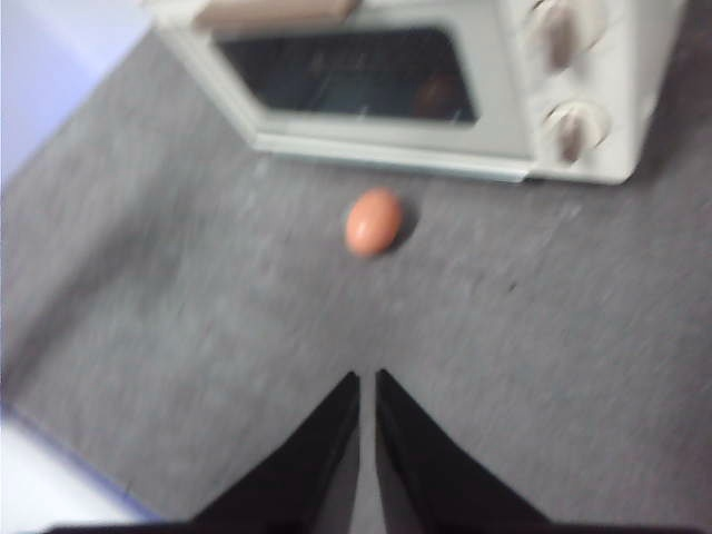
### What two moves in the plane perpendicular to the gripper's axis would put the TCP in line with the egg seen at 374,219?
You'd move 0.3 in right and 1.5 in down.

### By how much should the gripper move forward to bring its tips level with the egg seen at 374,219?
11.2 in forward.

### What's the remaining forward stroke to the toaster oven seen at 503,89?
9.3 in or so.

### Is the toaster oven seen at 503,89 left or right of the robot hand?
Going by the photo, right.

